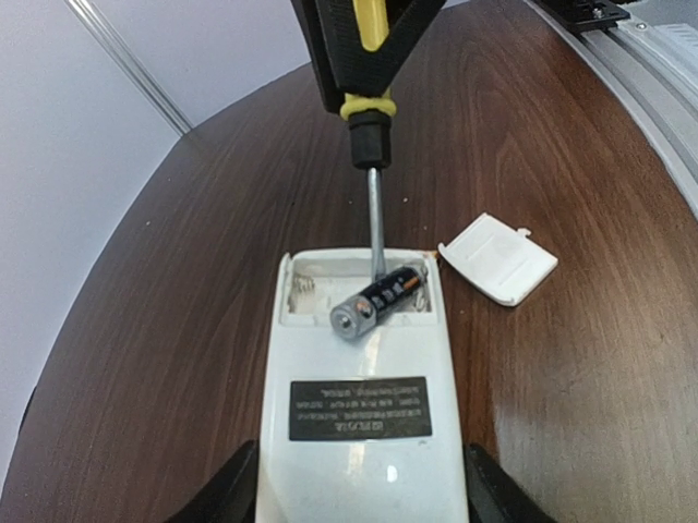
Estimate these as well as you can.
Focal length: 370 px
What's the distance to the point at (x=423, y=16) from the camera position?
111mm, roughly.

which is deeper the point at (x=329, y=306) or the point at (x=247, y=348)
The point at (x=247, y=348) is the more distant one.

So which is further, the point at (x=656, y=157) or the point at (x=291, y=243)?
It would be the point at (x=291, y=243).

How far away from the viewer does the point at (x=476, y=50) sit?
Approximately 310mm.

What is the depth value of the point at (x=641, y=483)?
I'd estimate 83mm.

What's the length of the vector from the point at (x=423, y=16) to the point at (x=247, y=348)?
approx 192mm

